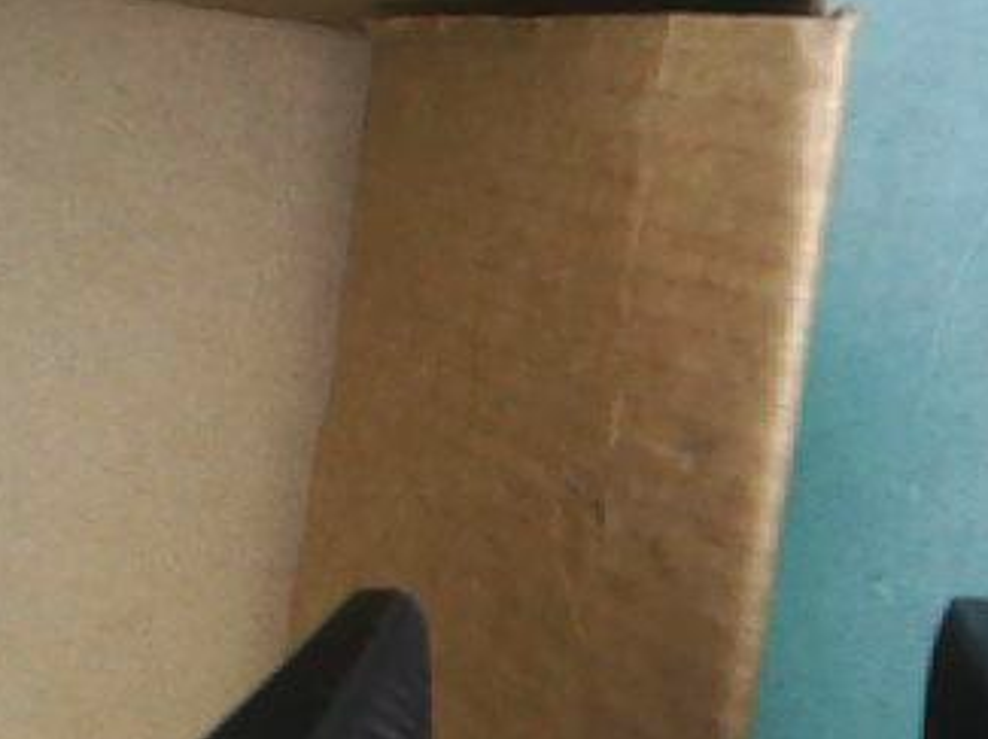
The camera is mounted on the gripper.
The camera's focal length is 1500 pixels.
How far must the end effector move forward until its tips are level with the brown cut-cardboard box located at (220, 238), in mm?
124
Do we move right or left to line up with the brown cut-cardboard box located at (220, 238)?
left
